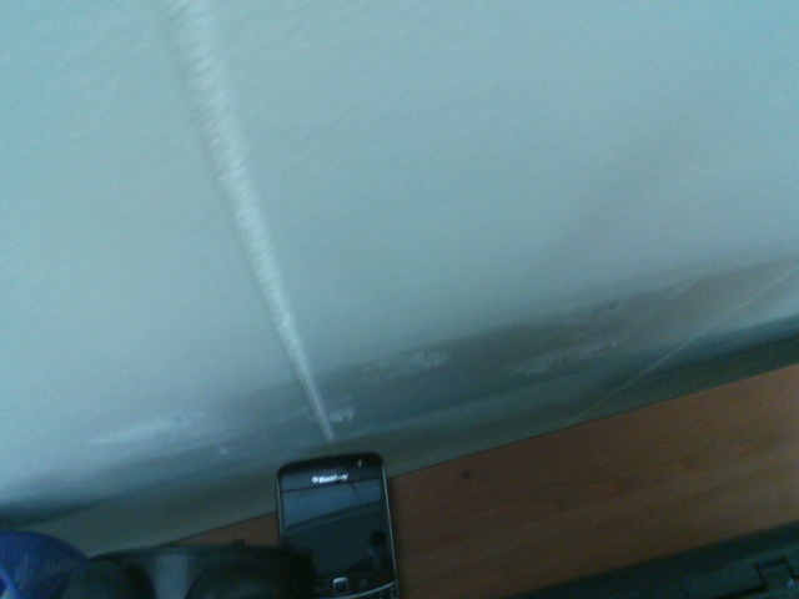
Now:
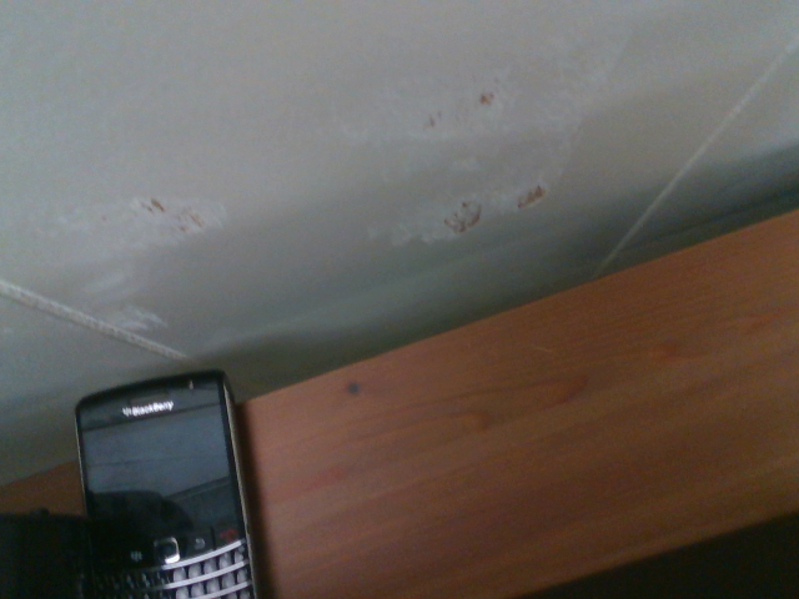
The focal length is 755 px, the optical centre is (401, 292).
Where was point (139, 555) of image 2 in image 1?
[319, 589]
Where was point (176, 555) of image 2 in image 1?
[347, 590]
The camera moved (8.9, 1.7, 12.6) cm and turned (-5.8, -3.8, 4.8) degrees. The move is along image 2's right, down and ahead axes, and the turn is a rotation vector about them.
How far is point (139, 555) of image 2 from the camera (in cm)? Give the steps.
Same point in image 1: (319, 589)
Lens distortion: small
With the camera's turn undone = (319, 589) rotated by (5.8, 3.8, -4.8) degrees = (392, 506)
Shift in x = 392 − 139 = 253 px
Pixels from centre = 392 − 401 = -9 px
Depth = (focal length × move right − pixels from centre × move ahead) / shift = (755 × 8.9 − (-9) × 12.6) / 253 = (6719.5 − (-113.4)) / 253 = 6832.9 / 253 = 27.0 cm
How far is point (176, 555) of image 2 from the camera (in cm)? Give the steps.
Same point in image 1: (347, 590)
Lens distortion: small
With the camera's turn undone = (347, 590) rotated by (5.8, 3.8, -4.8) degrees = (419, 506)
Shift in x = 419 − 176 = 243 px
Pixels from centre = 419 − 401 = 18 px
Depth = (focal length × move right − pixels from centre × move ahead) / shift = (755 × 8.9 − 18 × 12.6) / 243 = (6719.5 − 226.8) / 243 = 6492.7 / 243 = 26.7 cm
